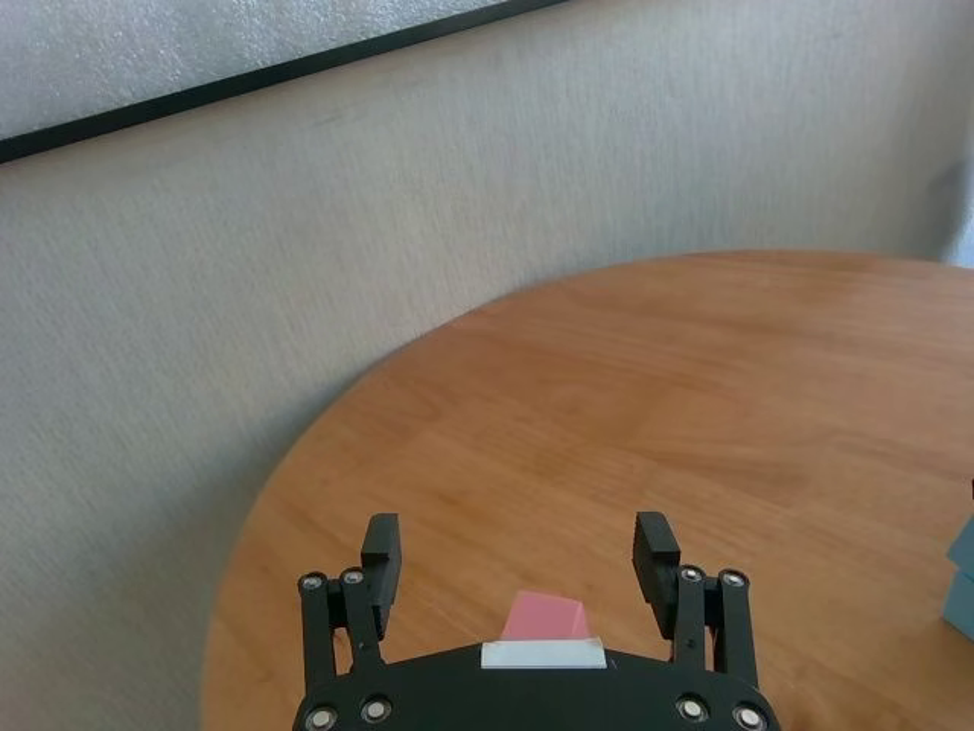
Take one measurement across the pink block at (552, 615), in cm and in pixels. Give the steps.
Physical size ≈ 3.3 cm
Edges: (509, 615), (585, 615)
Size in the image = 585 − 509 = 76 px
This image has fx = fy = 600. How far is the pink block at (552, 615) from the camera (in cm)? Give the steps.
Depth = focal length × physical size / size in the image = 600 × 3.3 / 76 = 26.1 cm
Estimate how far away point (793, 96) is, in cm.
73.7
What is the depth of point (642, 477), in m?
0.354
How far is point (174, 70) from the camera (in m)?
0.380
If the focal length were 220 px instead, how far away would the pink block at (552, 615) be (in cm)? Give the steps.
Depth = focal length × physical size / size in the image = 220 × 3.3 / 76 = 9.6 cm
